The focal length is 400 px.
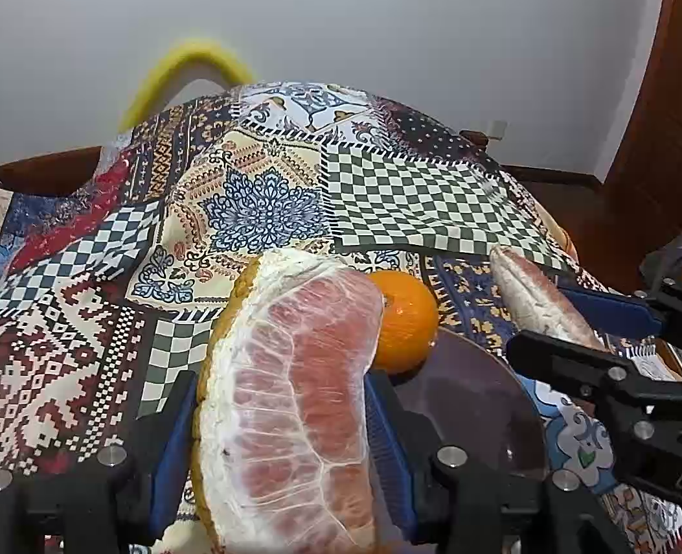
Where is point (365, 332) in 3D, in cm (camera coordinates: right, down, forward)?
(0.8, 1.7, 12.3)

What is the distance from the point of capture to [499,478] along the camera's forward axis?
71 mm

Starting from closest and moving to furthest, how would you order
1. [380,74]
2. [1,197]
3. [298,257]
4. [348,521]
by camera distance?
[348,521], [298,257], [1,197], [380,74]

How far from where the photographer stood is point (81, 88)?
100.6 cm

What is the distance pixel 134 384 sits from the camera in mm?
216

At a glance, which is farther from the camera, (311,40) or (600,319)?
(311,40)

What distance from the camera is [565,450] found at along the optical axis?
0.700ft

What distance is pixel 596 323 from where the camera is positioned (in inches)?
6.26

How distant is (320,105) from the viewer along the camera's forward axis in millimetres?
500

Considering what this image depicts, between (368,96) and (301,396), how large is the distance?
55.9 cm

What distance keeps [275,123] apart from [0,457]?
0.432 metres

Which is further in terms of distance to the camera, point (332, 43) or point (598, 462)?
point (332, 43)

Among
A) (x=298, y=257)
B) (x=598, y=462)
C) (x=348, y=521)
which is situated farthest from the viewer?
(x=598, y=462)

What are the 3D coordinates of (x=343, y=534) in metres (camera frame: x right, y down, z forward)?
(0.003, 0.065, 0.086)

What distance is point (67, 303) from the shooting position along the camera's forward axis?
0.235 metres

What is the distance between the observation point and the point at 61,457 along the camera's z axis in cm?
15.8

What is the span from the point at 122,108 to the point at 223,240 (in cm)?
112.7

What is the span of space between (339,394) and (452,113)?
1.622 m

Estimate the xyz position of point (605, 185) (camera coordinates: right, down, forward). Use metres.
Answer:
(1.534, -0.510, 1.875)

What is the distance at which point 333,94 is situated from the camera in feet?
1.758

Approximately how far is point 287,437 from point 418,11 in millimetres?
1465

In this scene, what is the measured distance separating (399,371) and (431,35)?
4.565 ft

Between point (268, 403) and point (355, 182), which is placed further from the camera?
point (355, 182)
